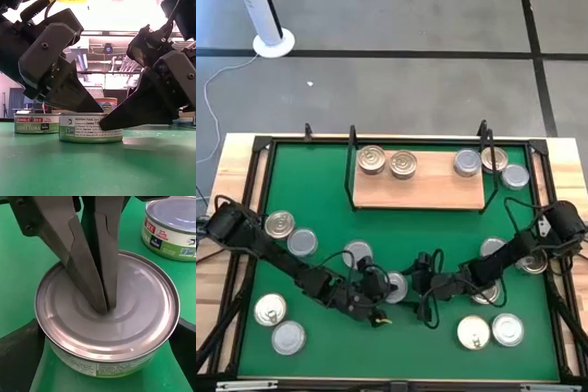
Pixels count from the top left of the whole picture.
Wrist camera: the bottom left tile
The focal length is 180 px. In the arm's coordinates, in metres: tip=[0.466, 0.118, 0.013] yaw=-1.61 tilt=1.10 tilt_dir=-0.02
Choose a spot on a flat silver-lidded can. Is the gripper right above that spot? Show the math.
Flat silver-lidded can: pixel (109, 314)
Going straight down, the gripper lands at: (106, 324)
Offset right in the image ≈ 0.001 m
Offset up in the image ≈ -0.001 m
Image right, in the arm's axes = (cos(yaw), sin(yaw)) = (cos(-1.61), sin(-1.61)) = (-0.039, -0.999)
Image up, in the arm's axes = (-sin(yaw), cos(yaw)) = (0.999, -0.039)
Move = offset right × image right + offset up × image up = 0.001 × (-0.039, -0.999) + (-0.001) × (0.999, -0.039) = (-0.001, -0.001) m
Target = tip + move = (0.466, 0.118) + (-0.001, -0.001) = (0.465, 0.117) m
Length of the move = √((-0.001)² + (-0.001)²) = 0.001 m
Lined up (within 0.02 m)? 0.001 < 0.02, so yes
